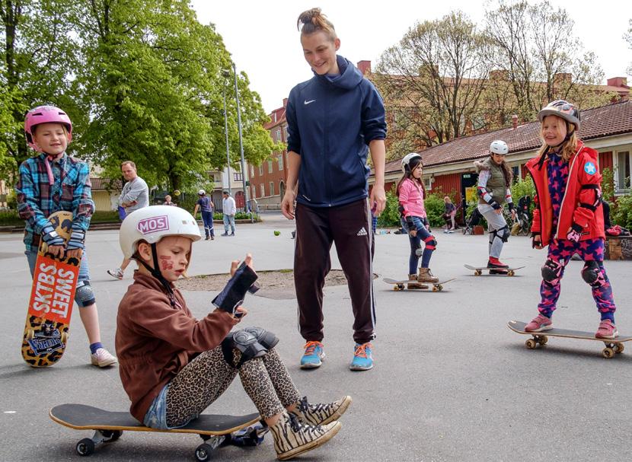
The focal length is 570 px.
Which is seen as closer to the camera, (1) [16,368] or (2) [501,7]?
(1) [16,368]

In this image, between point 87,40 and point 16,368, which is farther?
point 87,40

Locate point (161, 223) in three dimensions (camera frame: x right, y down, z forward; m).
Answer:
(-0.71, -0.03, 2.62)

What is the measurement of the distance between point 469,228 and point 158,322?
2218cm

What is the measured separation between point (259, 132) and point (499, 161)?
39218mm

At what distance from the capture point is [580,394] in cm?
344

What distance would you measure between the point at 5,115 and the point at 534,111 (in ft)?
115

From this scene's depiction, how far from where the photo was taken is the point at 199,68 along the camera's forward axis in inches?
1403

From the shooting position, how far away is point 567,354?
4375 mm

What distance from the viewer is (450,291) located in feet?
25.5

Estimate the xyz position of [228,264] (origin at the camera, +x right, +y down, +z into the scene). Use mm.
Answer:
(-1916, 736, 12562)

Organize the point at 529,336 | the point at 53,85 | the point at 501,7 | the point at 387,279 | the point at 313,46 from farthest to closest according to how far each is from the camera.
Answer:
the point at 501,7, the point at 53,85, the point at 387,279, the point at 529,336, the point at 313,46

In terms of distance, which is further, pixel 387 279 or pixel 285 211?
pixel 387 279

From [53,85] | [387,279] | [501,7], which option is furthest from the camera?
[501,7]

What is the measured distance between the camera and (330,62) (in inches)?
157

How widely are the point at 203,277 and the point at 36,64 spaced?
3085cm

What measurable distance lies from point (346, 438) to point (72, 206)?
9.23 ft

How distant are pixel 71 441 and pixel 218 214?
45800 millimetres

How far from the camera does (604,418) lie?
303cm

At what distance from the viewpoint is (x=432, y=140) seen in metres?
46.6

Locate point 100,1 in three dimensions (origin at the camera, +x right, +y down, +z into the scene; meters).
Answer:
(-12.95, -13.84, 34.41)

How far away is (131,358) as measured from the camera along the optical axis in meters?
2.64

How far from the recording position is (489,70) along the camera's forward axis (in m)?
43.2
